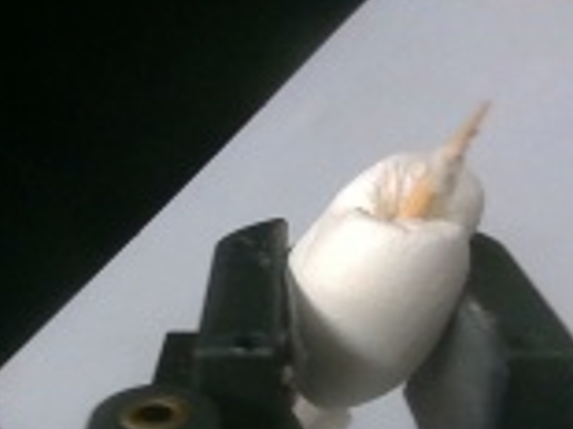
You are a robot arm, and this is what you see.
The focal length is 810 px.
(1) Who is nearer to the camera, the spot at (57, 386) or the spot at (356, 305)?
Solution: spot at (356, 305)
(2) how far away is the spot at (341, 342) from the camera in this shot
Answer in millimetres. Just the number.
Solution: 88
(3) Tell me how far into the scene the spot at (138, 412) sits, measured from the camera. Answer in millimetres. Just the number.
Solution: 69
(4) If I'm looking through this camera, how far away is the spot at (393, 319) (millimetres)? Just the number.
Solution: 86
